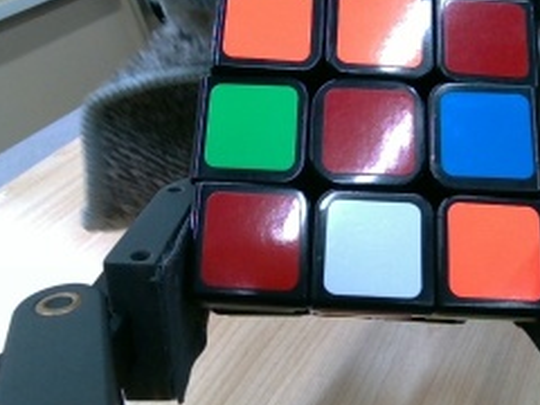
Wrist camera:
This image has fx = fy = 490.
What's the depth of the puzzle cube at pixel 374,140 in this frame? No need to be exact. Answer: 9 centimetres
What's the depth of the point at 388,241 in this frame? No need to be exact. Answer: 8 centimetres
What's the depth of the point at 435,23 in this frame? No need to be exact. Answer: 9 centimetres
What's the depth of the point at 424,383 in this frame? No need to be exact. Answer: 21 centimetres
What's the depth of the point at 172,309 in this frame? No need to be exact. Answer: 8 centimetres
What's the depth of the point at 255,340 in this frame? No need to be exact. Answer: 26 centimetres
